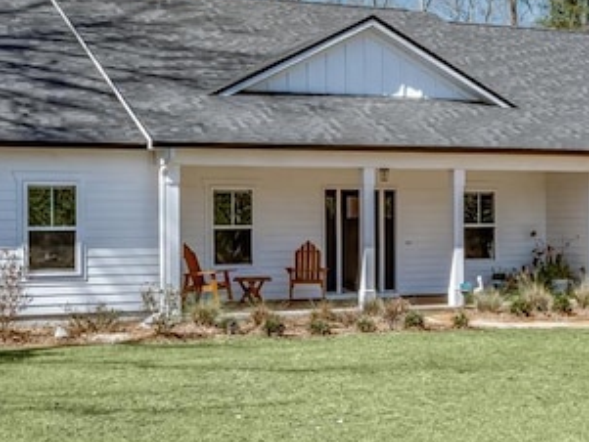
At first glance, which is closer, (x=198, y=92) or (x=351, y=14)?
(x=198, y=92)

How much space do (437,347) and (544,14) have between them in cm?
2686

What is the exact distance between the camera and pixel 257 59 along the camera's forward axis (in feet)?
63.5

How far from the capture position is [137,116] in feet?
52.4

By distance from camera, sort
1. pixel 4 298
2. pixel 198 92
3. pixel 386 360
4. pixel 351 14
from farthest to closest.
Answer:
pixel 351 14 → pixel 198 92 → pixel 4 298 → pixel 386 360

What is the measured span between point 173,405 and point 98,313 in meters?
5.97

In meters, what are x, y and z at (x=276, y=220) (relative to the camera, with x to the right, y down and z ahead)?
(-0.29, -0.02, 18.11)

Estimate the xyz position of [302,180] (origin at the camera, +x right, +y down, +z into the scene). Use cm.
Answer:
(14, -69, 1835)

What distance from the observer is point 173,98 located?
55.4 feet

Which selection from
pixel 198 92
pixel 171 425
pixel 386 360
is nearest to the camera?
pixel 171 425

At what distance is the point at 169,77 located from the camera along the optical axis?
17778 mm

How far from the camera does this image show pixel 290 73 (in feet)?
59.0

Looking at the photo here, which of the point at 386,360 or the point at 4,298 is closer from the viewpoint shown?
the point at 386,360

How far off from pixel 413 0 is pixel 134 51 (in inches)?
946

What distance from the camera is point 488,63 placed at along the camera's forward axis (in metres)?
22.1

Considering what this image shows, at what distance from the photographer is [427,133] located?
674 inches

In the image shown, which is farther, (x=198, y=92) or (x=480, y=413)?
(x=198, y=92)

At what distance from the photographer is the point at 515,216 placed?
19926 mm

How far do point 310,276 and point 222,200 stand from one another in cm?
195

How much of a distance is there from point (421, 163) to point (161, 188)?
416 centimetres

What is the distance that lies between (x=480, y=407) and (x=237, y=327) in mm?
5748

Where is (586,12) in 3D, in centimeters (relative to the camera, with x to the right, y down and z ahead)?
(984, -703, 3539)

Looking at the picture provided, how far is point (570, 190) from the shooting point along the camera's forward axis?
64.5 ft
